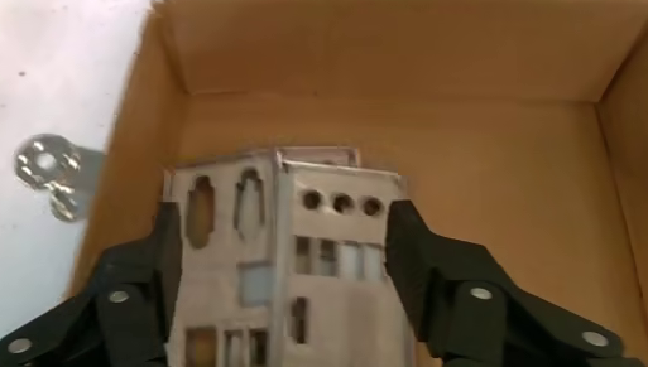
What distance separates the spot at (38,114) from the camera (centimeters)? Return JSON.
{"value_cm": 38.7}

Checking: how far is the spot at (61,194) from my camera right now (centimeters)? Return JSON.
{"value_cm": 35.1}

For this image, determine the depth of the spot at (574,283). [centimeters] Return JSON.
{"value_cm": 20.3}

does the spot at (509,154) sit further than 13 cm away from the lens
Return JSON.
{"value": true}

